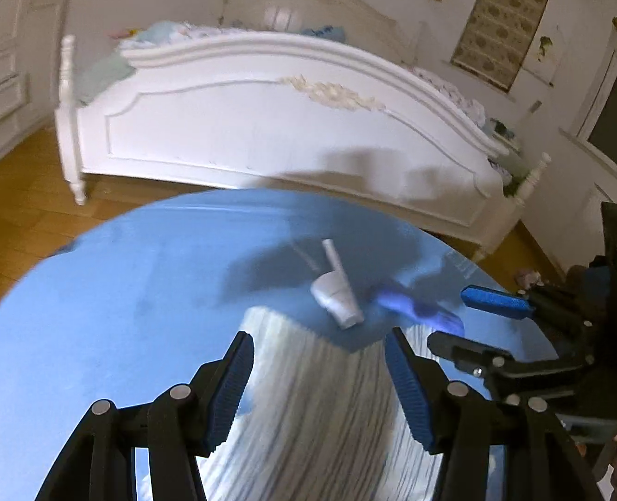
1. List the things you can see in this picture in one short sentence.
There is a white bed, a blue table surface, a striped cloth, a small white object with a stick-like part, a blue-purple object and black robot grippers.
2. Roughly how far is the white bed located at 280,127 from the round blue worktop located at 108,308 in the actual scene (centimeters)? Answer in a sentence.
The real-world distance between the white bed located at 280,127 and the round blue worktop located at 108,308 is approximately 80.5 cm.
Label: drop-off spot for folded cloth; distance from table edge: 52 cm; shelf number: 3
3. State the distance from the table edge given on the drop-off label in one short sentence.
The distance from the table edge is 52 cm.
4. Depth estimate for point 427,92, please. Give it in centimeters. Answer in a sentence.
The depth of point 427,92 is 72.1 cm.
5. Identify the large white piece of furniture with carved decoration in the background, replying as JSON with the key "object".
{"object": "bed"}
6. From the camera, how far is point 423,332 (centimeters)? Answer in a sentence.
The estimated depth of point 423,332 from the camera is 21.5 cm.
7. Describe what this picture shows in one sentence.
Black robot grippers reach over a rounded blue surface holding a pale striped cloth and a couple of small objects, with a bed standing on a wooden floor behind it.
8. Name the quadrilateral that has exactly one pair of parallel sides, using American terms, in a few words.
A trapezoid.
